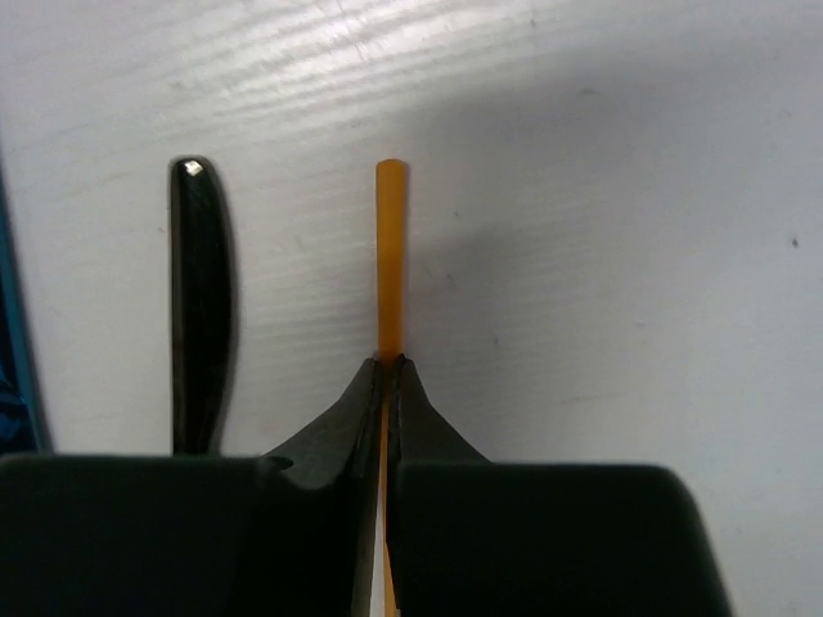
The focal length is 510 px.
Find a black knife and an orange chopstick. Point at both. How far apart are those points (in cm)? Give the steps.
Black knife: pixel (199, 296), depth ≈ 13.9 cm
Orange chopstick: pixel (388, 246), depth ≈ 13.5 cm
Gap across the image ≈ 5.4 cm
Depth gap = 13.9 - 13.5 = 0.4 cm
Straight-line distance = √(gap across the image² + depth gap²) = √(5.4² + 0.4²) = 5.4 cm
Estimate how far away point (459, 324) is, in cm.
14.3
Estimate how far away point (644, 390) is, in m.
0.149
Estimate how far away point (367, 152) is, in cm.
12.6
